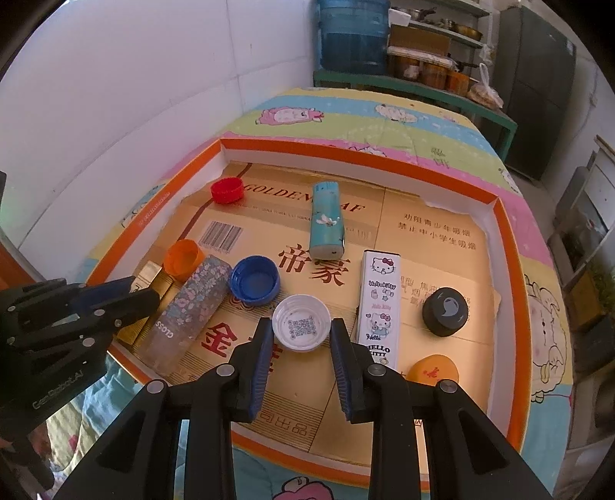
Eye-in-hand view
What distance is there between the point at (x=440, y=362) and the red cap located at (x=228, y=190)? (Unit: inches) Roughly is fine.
8 in
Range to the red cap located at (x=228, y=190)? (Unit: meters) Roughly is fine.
0.20 m
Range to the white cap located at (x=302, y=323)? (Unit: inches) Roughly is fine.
5 in
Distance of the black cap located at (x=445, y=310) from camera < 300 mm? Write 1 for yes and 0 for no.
1
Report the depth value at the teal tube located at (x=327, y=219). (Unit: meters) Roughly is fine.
0.16 m
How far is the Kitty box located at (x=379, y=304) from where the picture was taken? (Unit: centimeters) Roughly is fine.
13 cm
